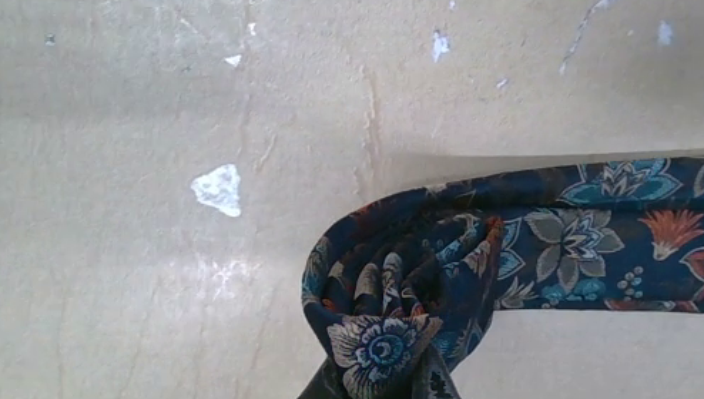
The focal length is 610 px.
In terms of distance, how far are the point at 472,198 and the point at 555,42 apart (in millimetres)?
55

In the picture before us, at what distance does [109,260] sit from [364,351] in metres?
0.132

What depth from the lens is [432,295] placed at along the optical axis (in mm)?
144

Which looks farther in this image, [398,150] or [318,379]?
[398,150]

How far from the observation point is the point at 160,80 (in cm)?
20.2

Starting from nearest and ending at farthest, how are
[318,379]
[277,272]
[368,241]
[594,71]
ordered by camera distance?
[318,379] < [368,241] < [594,71] < [277,272]

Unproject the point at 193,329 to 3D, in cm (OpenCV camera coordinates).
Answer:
(-5.6, 4.7, 22.3)

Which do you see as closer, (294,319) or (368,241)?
(368,241)

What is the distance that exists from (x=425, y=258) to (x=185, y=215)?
0.096 m

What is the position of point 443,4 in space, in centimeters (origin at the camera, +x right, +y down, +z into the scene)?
(2.9, -5.9, 19.1)

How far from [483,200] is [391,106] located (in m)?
0.042

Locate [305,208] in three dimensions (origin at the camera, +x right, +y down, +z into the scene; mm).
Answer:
(-15, 3, 209)

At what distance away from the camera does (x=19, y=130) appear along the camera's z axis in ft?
0.687

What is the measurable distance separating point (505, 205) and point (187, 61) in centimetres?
10.9

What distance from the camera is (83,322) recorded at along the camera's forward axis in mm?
225

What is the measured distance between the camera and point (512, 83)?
0.638 ft

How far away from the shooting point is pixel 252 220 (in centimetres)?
21.1

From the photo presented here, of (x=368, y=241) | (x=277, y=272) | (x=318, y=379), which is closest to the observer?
(x=318, y=379)

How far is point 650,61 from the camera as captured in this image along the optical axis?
189 millimetres

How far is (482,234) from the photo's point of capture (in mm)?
165

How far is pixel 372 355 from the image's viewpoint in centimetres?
11.7

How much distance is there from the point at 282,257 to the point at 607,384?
130 mm

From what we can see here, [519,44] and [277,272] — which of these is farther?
[277,272]
